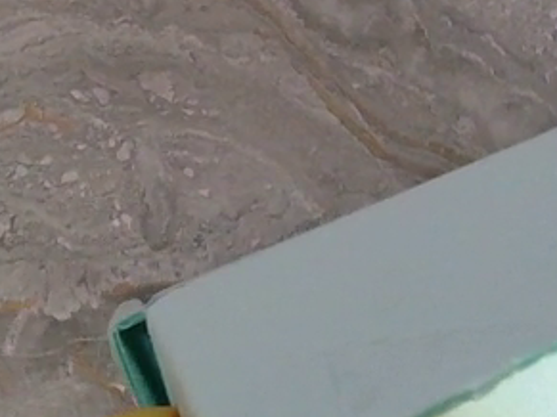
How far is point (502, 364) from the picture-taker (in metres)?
0.082

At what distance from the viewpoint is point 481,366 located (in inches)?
3.22

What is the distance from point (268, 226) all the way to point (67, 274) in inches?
2.15

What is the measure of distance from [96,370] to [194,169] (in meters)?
0.058

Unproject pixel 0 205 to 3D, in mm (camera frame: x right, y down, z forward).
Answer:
(-73, -1, 194)

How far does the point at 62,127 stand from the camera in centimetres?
20.0

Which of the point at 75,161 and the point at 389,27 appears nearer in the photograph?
the point at 75,161

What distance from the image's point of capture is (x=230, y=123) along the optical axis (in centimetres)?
20.8

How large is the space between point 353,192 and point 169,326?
12.7 centimetres

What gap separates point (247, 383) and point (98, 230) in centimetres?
12.5

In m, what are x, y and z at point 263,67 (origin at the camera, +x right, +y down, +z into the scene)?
(-0.004, -0.040, 0.212)

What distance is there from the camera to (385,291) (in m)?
0.089

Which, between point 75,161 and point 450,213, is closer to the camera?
point 450,213

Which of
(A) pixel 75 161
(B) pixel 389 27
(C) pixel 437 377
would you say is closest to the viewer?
(C) pixel 437 377

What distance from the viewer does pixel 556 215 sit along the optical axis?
9.6 centimetres

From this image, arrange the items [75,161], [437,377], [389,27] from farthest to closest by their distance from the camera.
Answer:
1. [389,27]
2. [75,161]
3. [437,377]

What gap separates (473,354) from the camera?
8.3 centimetres

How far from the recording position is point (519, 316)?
0.086 metres

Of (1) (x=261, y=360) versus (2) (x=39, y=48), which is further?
(2) (x=39, y=48)

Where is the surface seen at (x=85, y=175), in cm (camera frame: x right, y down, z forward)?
(-5.2, -0.9, 19.9)

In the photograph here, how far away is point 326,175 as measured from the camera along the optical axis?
211 mm
